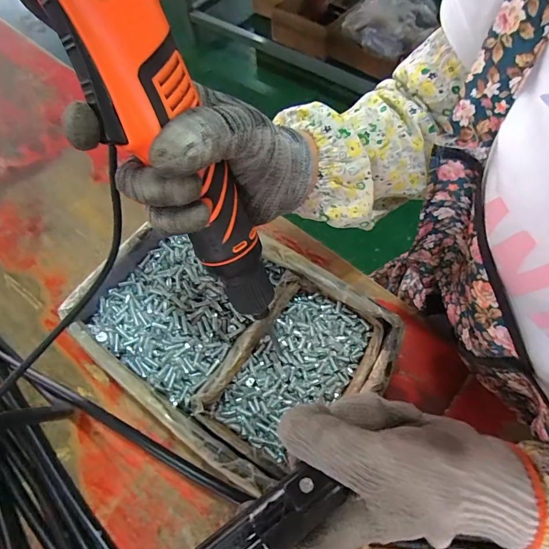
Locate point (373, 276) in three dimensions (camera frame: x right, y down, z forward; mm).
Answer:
(137, 3, 505)

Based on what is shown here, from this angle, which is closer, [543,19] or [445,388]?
[543,19]

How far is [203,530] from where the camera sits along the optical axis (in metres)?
0.283

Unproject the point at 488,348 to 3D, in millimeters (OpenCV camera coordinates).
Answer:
(135, 47, 230)

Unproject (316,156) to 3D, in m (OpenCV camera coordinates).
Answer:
(0.029, -0.082, 0.252)

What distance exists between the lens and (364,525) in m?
0.202

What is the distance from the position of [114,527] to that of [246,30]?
2.238 m

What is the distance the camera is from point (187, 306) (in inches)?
13.23

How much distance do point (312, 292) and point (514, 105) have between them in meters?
0.215

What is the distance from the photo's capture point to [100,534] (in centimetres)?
27.7

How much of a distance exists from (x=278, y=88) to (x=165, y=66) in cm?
178.3

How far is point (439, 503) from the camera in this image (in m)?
0.190

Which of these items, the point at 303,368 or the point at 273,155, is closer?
the point at 273,155

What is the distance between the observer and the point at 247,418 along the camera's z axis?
29.6 centimetres

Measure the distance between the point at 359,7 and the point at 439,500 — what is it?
2.063m

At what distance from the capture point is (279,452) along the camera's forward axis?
28.4cm

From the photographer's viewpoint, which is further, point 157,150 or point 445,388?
point 445,388

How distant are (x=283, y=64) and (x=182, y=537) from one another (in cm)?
198.0

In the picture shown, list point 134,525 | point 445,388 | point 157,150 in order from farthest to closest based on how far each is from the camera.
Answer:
1. point 445,388
2. point 134,525
3. point 157,150

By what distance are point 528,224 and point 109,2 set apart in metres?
0.203

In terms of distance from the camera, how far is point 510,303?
0.202 m

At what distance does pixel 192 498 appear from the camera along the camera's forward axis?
29.5 centimetres

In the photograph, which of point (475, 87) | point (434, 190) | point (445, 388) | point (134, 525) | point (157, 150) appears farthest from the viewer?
point (445, 388)
